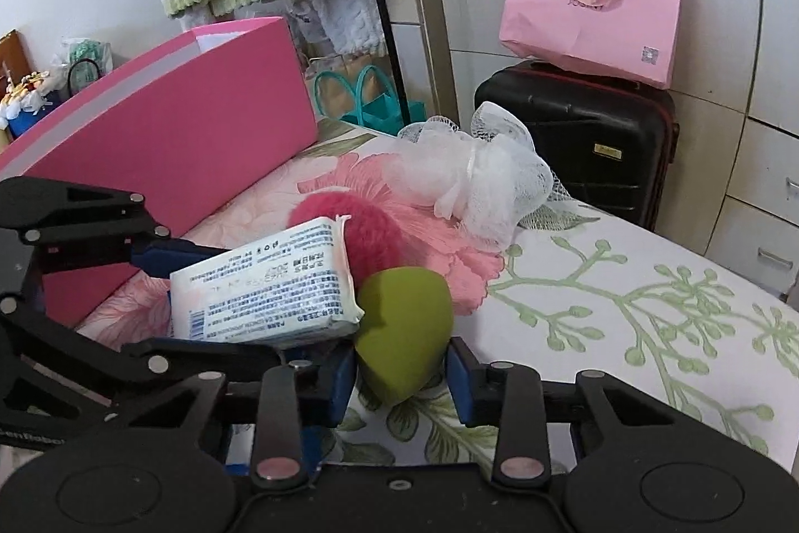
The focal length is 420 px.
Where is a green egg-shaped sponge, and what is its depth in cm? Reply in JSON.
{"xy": [404, 329], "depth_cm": 13.1}
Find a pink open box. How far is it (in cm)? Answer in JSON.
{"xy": [170, 145], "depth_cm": 23.8}
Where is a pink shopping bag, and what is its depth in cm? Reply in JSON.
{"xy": [593, 6], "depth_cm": 52.9}
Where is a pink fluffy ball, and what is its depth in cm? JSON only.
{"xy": [362, 229], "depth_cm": 18.2}
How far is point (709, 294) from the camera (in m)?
0.163
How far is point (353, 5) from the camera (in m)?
1.057
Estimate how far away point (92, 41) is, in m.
0.991
